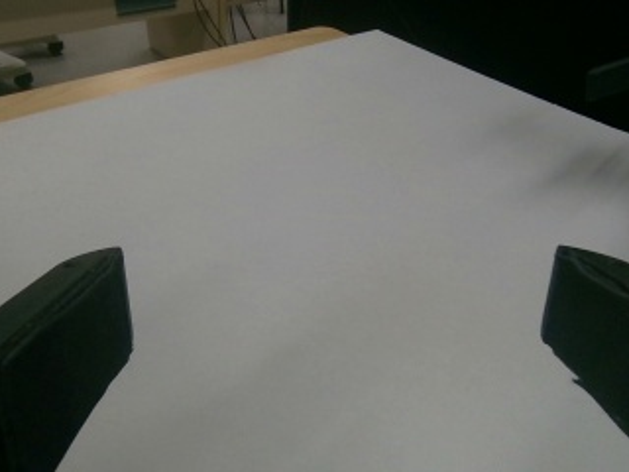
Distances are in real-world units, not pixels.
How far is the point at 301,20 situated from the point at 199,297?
143.7 cm

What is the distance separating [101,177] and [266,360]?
20.0cm

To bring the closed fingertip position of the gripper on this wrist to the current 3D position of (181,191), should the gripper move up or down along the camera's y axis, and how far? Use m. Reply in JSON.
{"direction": "up", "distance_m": 0.041}

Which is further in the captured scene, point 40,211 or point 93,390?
point 40,211

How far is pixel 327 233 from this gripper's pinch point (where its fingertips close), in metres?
0.19

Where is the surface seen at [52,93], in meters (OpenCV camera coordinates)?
(-0.283, -0.154, 0.442)

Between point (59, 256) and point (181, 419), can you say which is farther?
point (59, 256)

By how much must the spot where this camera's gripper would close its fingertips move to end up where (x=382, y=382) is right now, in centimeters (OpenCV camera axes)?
(3.1, 6.8, 10.9)

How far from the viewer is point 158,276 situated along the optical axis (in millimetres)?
255

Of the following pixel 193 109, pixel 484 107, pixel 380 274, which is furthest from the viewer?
pixel 484 107

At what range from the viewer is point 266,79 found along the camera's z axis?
1.549 ft

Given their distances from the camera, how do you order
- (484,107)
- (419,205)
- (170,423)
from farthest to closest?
(484,107) → (419,205) → (170,423)

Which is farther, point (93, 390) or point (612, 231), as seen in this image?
point (612, 231)

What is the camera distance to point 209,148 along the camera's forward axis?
0.36 m

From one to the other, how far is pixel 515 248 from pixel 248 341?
20.3cm

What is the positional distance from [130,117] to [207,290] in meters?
0.22

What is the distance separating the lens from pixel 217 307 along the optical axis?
244mm

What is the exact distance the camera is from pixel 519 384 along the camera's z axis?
0.23 meters

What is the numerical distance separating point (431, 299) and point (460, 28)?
97.7 cm

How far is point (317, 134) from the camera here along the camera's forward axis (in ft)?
1.30

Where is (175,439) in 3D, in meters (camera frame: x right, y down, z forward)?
(-0.063, 0.092, 0.189)

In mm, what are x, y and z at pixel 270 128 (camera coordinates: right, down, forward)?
(-42, -100, 396)

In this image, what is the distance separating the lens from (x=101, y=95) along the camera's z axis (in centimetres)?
44.7

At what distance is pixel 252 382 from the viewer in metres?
0.21

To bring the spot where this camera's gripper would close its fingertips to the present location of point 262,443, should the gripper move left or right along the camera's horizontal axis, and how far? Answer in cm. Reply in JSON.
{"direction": "left", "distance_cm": 2.7}

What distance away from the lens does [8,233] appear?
0.27 meters

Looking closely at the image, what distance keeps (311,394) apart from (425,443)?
58mm
